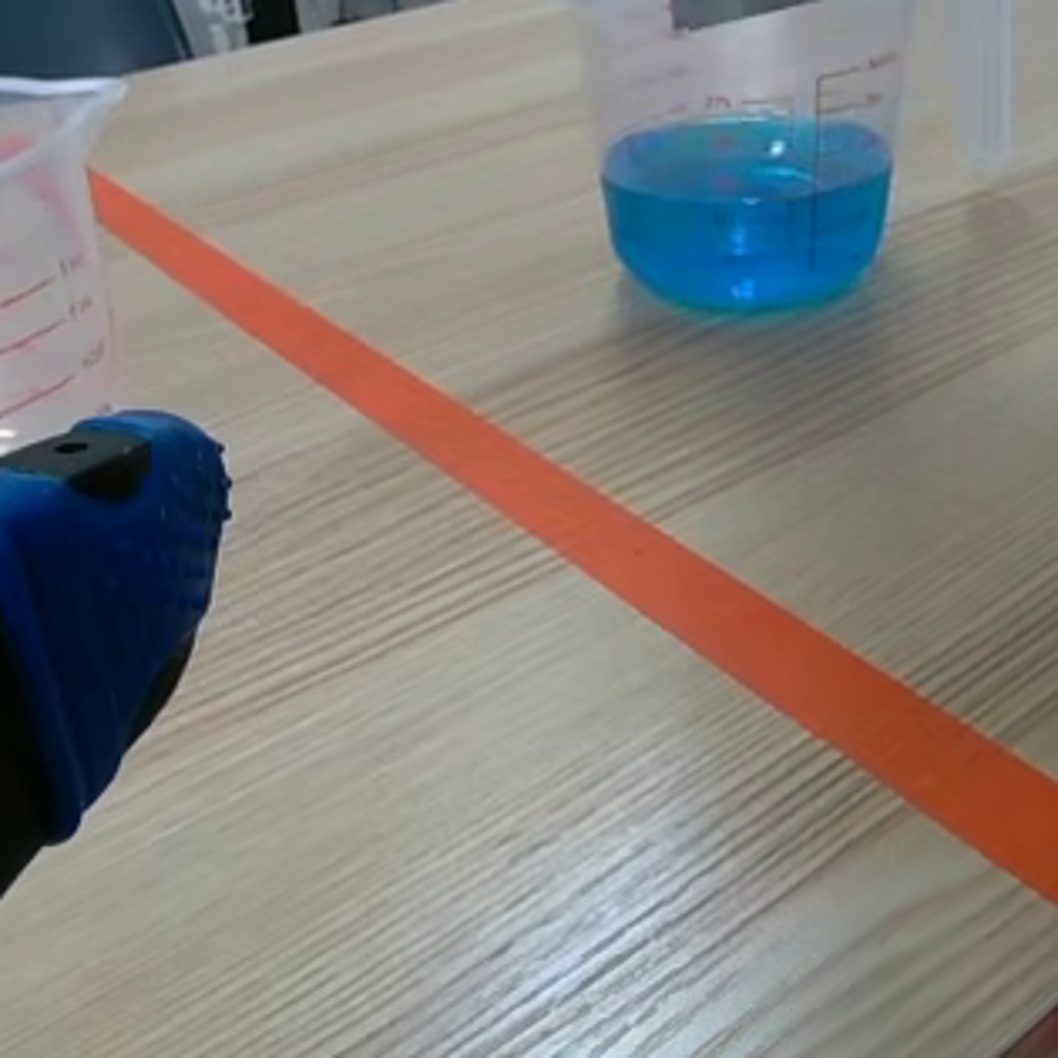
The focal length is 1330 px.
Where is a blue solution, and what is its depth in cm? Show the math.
Position in the image: (740, 216)
Opposite edges: (609, 214), (885, 214)
Apparent size = 885 - 609 = 276 px
Real size ≈ 7.2 cm
Distance from the camera = focal length · real size / apparent size = 1330 · 7.2 / 276 = 34.7 cm
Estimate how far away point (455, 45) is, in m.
0.637
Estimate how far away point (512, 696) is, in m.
0.227
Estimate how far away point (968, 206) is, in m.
0.408
